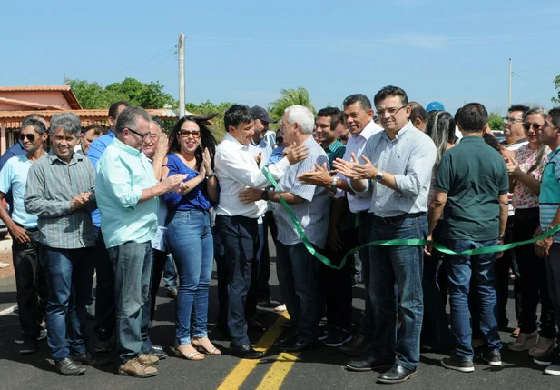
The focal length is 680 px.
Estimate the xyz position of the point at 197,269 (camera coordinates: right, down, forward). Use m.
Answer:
(-0.72, 0.65, 5.91)

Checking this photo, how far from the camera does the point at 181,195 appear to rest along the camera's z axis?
5.86m

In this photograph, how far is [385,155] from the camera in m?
5.40

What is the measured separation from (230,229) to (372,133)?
1.57 metres

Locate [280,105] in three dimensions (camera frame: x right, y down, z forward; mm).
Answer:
(0, -5736, 43406)

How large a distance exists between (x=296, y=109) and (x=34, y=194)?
7.63 ft

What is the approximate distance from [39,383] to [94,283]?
4253 millimetres

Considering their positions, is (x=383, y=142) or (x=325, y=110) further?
(x=325, y=110)

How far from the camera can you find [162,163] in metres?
5.92

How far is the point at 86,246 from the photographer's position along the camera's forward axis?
5605 mm

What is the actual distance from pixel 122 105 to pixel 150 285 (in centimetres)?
238

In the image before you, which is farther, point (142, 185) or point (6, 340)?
point (6, 340)

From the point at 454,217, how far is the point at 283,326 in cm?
244

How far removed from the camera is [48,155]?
5.65 m

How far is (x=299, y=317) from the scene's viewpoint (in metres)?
6.18

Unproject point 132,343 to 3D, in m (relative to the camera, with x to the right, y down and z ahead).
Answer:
(-1.19, 1.19, 5.49)

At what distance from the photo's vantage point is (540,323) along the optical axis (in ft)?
20.3

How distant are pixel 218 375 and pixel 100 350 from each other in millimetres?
1271

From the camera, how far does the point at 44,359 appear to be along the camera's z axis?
597cm

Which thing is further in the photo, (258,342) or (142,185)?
(258,342)

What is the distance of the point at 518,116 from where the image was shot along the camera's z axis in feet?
25.3
